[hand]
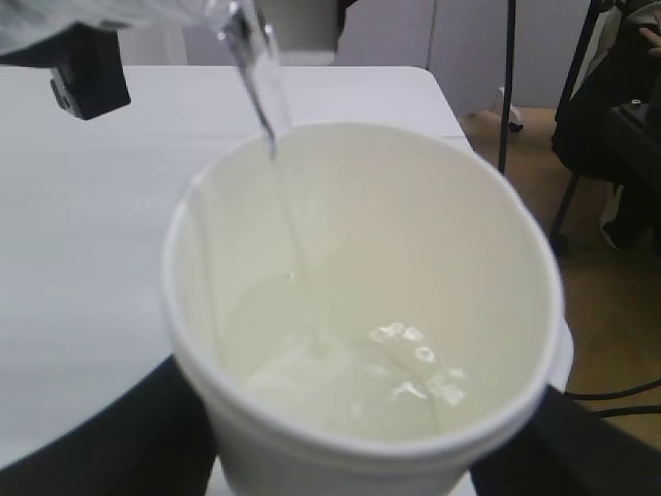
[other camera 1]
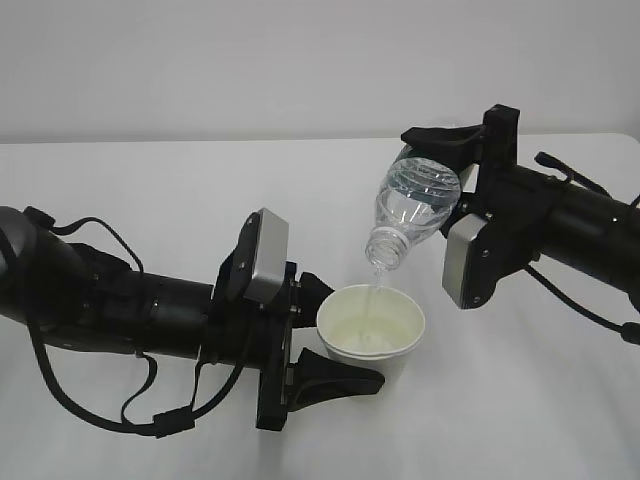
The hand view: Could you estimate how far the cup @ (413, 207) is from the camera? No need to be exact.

About 119 millimeters

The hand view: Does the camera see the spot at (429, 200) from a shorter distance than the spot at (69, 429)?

Yes

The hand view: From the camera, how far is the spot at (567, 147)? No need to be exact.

About 1088 millimeters

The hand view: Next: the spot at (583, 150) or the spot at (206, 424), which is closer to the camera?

The spot at (206, 424)

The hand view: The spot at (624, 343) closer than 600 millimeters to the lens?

No

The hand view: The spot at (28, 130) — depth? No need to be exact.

About 424 millimeters

